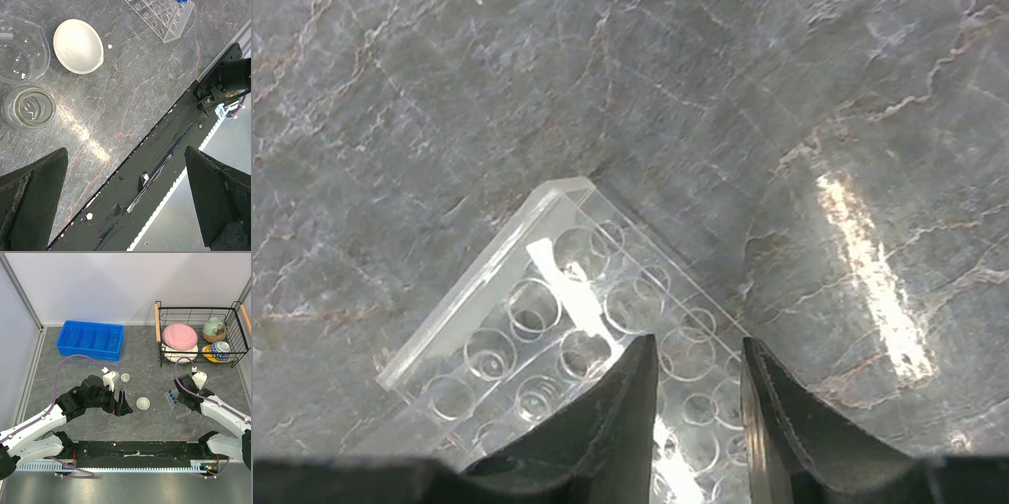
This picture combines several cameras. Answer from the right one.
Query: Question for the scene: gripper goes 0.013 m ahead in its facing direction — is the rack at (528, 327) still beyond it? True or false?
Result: True
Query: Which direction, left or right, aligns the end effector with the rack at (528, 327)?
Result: My answer: left.
